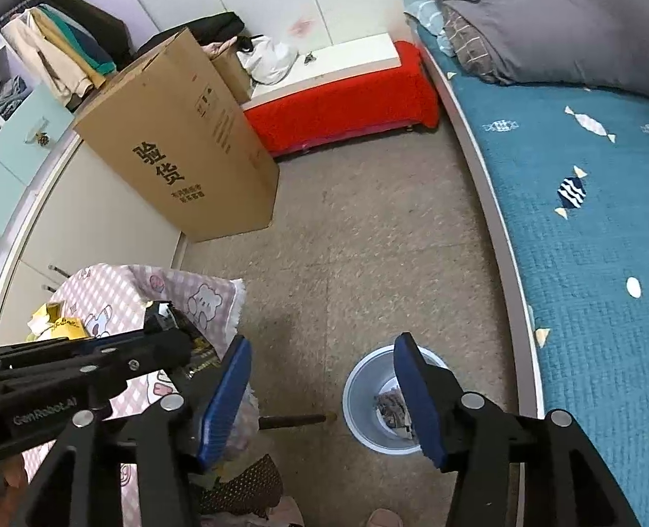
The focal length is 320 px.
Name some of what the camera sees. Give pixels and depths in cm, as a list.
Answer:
- bin (360, 386): 72.1 cm

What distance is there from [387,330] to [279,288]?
1.432 ft

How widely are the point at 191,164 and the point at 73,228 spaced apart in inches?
19.55

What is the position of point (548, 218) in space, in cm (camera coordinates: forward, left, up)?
(51.7, -44.9, 8.9)

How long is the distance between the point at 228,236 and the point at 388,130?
2.933ft

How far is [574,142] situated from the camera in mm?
566

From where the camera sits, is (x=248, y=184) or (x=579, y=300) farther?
(x=248, y=184)

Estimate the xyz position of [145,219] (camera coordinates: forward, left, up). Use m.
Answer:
(1.202, 0.768, 0.186)

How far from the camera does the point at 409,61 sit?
3.444 feet

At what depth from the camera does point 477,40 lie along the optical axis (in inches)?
25.35

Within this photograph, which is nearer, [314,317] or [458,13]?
[458,13]

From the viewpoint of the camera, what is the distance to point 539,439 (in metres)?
0.06

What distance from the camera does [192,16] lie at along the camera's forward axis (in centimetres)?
105.2

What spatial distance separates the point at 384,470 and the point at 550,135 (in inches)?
39.69

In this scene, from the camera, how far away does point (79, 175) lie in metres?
0.87

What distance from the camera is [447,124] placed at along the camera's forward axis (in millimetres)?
1289

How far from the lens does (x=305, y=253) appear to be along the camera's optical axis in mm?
1215

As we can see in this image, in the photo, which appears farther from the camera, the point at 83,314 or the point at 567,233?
the point at 567,233
